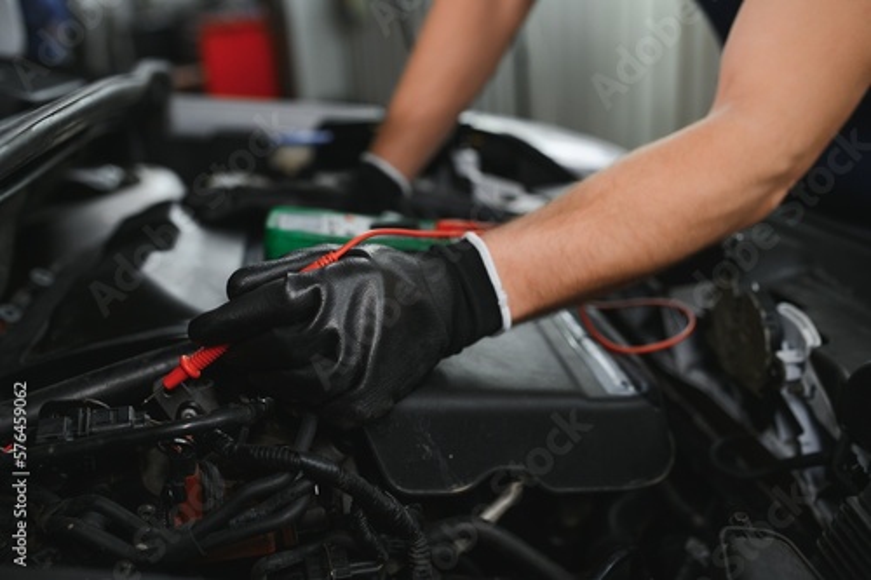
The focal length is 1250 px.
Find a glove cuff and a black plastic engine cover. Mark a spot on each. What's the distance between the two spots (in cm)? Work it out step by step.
Glove cuff: pixel (471, 295), depth ~ 89.7 cm
Black plastic engine cover: pixel (523, 420), depth ~ 89.0 cm
Difference across the image ~ 9.7 cm
Depth difference = 89.7 - 89.0 = 0.7 cm
Distance = sqrt(difference across the image**2 + depth difference**2) = sqrt(9.7**2 + 0.7**2) = 9.7 cm
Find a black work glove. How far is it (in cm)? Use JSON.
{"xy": [352, 324], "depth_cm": 83.1}
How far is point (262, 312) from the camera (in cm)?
79.7
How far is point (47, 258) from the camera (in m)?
1.252
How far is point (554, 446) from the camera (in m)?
0.897
